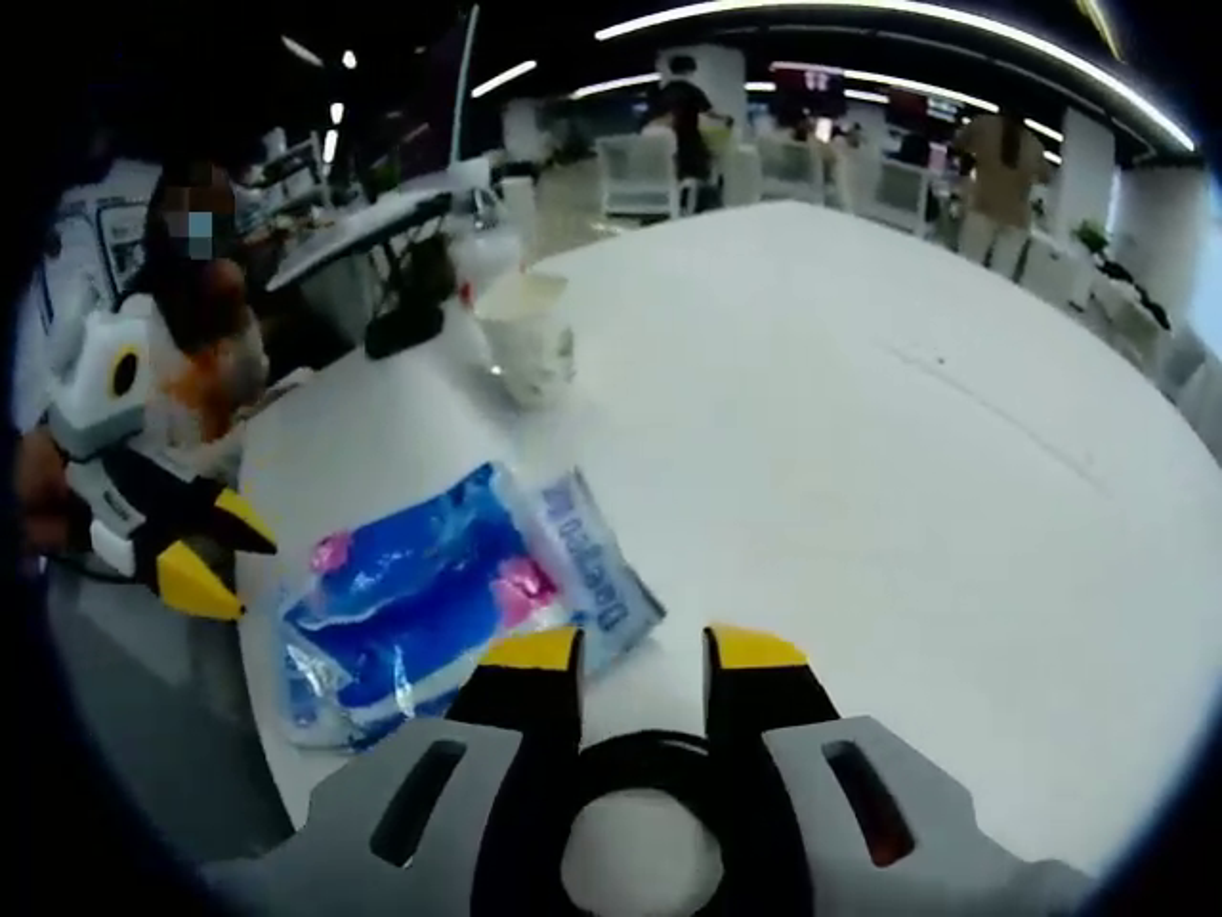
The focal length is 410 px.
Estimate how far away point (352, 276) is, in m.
1.195
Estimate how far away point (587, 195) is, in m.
3.159
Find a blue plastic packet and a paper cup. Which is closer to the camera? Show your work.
Blue plastic packet: at (409, 593), depth ≈ 14.8 cm
Paper cup: at (520, 314), depth ≈ 23.5 cm
Comparison: 14.8 < 23.5
Closer to the camera: blue plastic packet
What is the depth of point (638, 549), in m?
0.198
